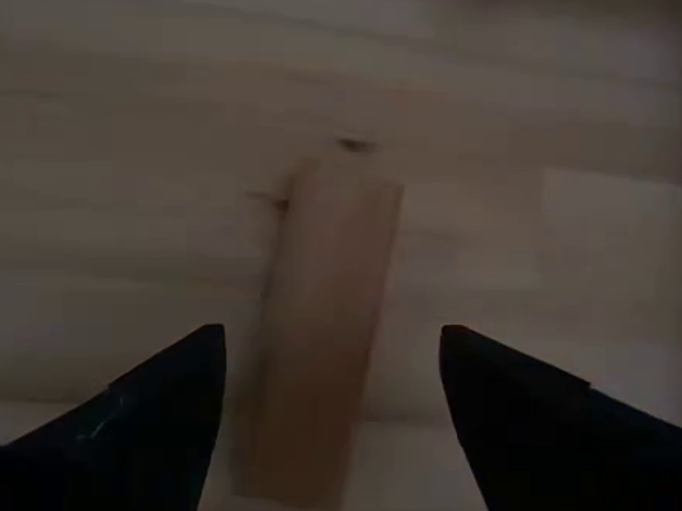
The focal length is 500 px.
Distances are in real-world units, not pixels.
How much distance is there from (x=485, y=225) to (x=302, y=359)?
2.39 inches

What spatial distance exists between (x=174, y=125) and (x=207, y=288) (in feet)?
0.133

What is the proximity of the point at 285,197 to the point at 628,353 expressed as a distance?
0.104 metres

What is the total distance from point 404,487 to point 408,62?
4.33 inches

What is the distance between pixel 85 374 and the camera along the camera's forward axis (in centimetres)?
10.8

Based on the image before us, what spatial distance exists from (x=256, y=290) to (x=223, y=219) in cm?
1.9

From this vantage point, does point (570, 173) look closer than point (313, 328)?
No

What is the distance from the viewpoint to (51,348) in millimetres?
106

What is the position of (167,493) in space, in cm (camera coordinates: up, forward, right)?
(-3.4, 6.9, -2.5)

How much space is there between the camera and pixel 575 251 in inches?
5.70

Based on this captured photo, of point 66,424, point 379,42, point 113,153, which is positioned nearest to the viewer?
point 66,424

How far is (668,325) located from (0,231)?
0.177 meters

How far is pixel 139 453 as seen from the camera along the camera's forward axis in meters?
0.059

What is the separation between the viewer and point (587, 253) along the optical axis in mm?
146

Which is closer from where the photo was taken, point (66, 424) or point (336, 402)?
point (66, 424)

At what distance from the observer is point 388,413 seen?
0.413 ft

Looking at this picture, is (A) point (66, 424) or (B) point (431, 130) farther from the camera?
(B) point (431, 130)

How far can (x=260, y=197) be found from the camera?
4.82 inches

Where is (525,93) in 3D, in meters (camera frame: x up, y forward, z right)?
(0.045, 0.145, 0.051)

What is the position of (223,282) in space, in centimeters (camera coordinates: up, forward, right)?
(-0.6, 11.8, -2.8)

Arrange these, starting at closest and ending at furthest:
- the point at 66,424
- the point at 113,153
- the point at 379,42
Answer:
1. the point at 66,424
2. the point at 113,153
3. the point at 379,42

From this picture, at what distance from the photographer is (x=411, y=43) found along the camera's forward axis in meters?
0.137

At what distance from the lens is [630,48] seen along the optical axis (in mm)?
156
